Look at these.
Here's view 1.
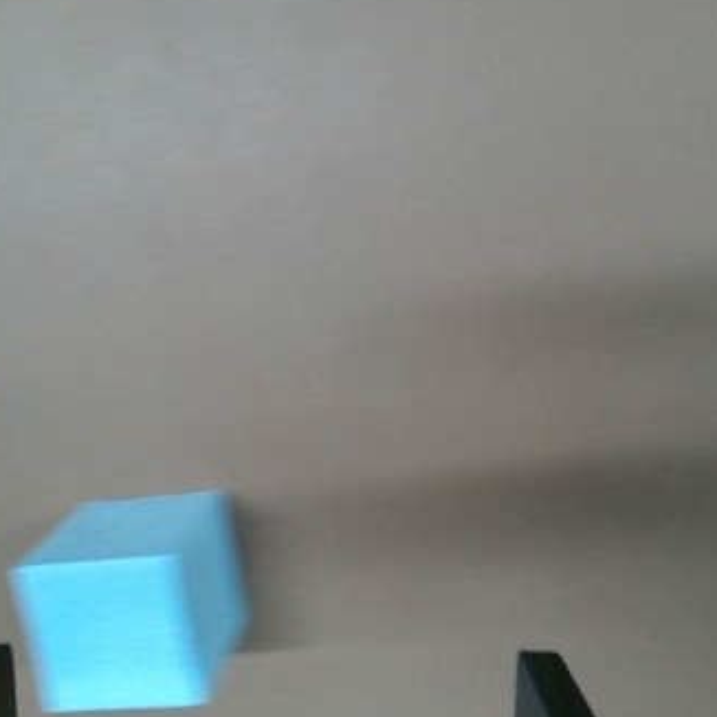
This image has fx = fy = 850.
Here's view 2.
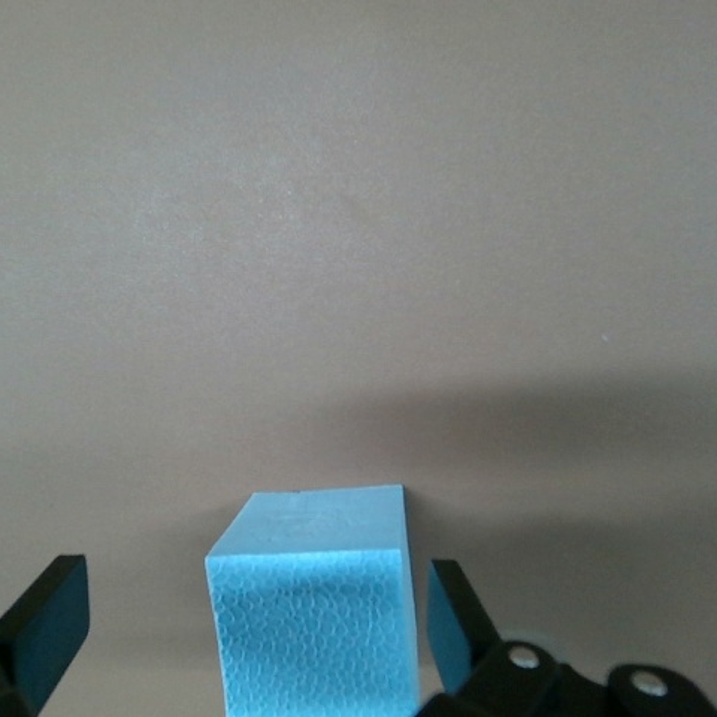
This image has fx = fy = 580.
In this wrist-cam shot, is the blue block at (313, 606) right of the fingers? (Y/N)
Y

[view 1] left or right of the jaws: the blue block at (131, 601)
left

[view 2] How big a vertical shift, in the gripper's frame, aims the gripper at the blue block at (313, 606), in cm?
down 0.8

